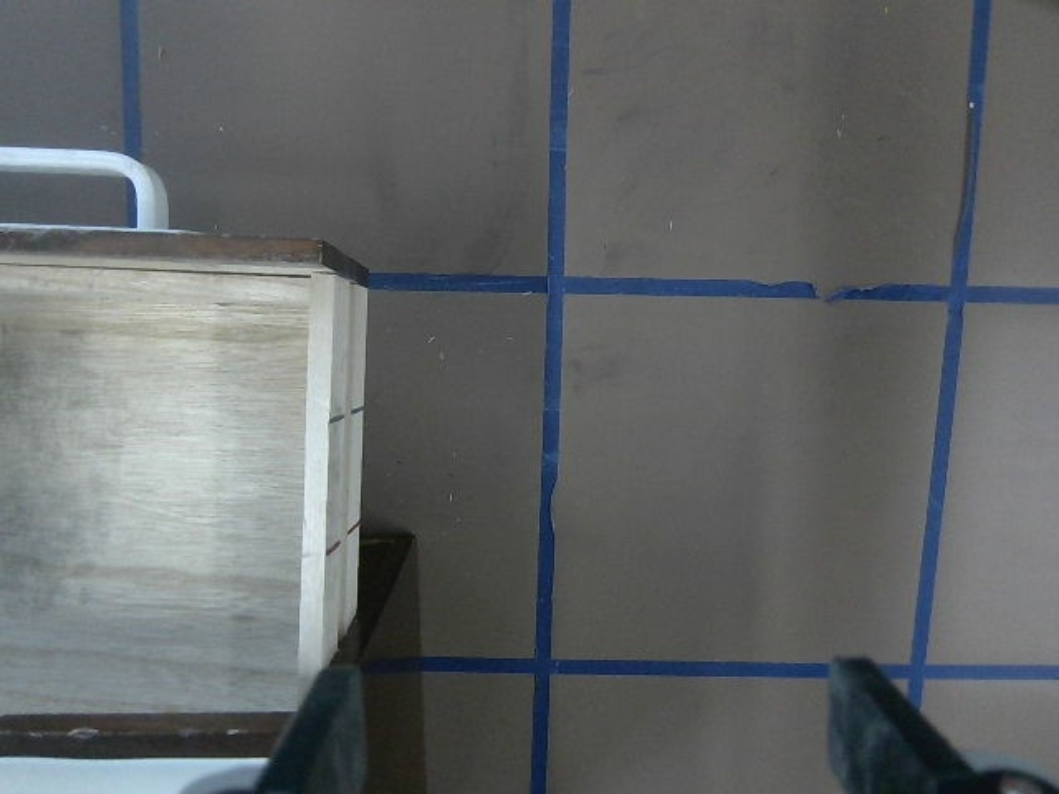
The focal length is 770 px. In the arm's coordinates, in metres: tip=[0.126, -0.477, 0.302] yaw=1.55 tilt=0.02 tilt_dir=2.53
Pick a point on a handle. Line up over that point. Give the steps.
Handle: at (20, 161)
Where the gripper would land: (550, 452)
Error right in the image ≈ -0.208 m
Error up in the image ≈ 0.144 m
Image right, in the arm's axes = (cos(yaw), sin(yaw)) = (cos(1.55), sin(1.55)) = (0.021, 1.000)
Image up, in the arm's axes = (-sin(yaw), cos(yaw)) = (-1.000, 0.021)
Move = error right × image right + error up × image up = -0.208 × (0.021, 1.000) + 0.144 × (-1.000, 0.021) = (-0.148, -0.205) m
Target = tip + move = (0.126, -0.477) + (-0.148, -0.205) = (-0.022, -0.682) m
Distance to move = √((-0.148)² + (-0.205)²) = 0.253 m
Lined up to begin with (within 0.02 m)? 0.253 ≥ 0.02, so no
